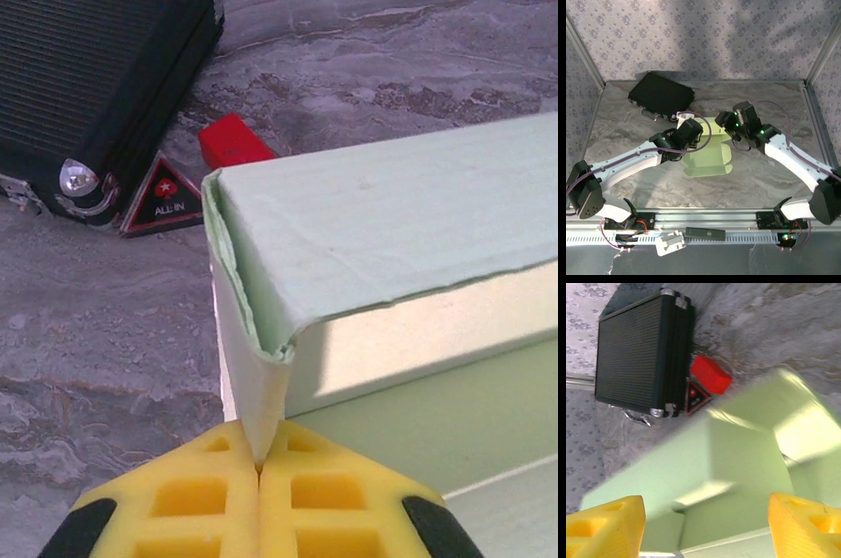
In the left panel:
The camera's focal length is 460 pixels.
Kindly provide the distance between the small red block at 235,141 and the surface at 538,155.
Somewhere around 22.8 centimetres.

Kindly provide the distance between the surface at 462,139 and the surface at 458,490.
Somewhere around 11.0 centimetres.

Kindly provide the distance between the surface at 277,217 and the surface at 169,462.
Somewhere around 4.3 centimetres.

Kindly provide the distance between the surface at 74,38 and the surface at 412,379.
Somewhere around 28.2 centimetres.

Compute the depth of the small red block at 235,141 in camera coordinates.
Looks like 29.5 centimetres.

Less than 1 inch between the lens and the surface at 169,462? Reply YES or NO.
NO

